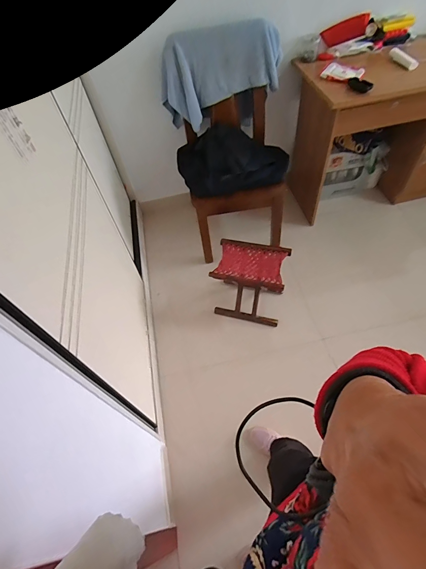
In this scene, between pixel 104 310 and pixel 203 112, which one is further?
pixel 203 112

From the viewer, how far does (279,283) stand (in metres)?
1.28

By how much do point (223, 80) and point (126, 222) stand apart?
2.910 ft

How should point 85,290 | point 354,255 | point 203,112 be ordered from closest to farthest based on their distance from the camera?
1. point 85,290
2. point 203,112
3. point 354,255

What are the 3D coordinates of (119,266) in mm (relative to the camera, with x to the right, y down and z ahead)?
(-378, -71, 1271)

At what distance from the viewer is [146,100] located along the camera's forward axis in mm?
1573

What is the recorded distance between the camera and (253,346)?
1.53 meters

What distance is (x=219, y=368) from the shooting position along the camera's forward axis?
1515 millimetres

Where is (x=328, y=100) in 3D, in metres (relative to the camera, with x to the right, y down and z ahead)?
(0.486, -0.769, 1.312)

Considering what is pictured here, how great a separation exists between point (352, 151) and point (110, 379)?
5.281 ft

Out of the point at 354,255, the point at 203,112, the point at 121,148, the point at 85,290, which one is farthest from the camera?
the point at 354,255

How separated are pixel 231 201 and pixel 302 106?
27.53 inches

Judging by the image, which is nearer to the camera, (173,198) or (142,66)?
(142,66)

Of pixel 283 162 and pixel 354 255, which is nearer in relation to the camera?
pixel 283 162

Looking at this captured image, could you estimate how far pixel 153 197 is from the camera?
1.89m

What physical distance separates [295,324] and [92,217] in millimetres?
1000

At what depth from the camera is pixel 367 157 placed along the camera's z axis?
1712 millimetres

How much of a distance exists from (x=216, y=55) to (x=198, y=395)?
1523 mm

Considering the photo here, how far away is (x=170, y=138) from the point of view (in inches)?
67.15

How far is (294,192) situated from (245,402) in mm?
1333

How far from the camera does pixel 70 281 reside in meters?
0.70

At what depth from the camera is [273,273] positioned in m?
1.34

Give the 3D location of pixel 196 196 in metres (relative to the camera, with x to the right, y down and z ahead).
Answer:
(-0.080, -0.414, 1.479)
